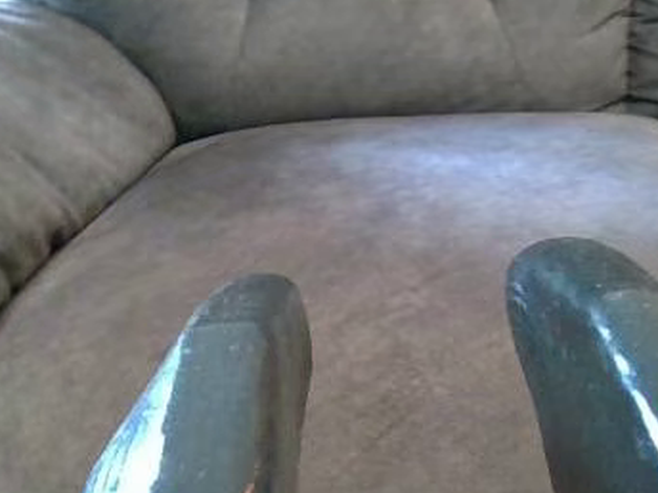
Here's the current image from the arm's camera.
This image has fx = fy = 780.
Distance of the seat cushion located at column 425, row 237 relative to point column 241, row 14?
They're about 38.5 centimetres apart.
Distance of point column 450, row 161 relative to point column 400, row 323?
They're about 19.2 centimetres apart.
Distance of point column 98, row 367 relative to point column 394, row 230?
They're about 17.0 centimetres apart.
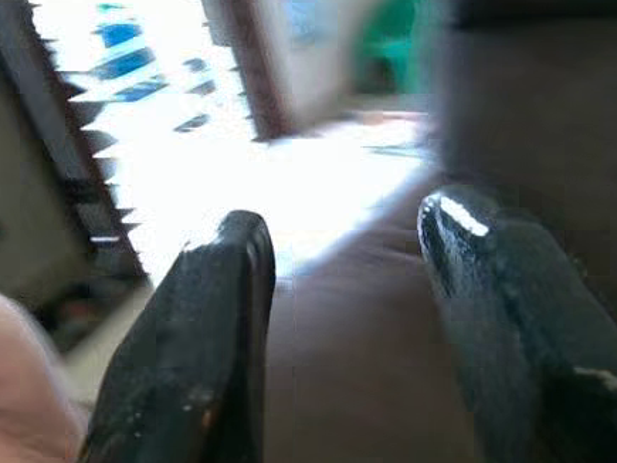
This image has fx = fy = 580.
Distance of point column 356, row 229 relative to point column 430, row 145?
They're about 16.4 centimetres apart.
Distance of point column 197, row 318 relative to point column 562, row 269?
They're about 4.2 centimetres apart.
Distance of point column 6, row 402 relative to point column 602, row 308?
They're about 19.7 centimetres apart.
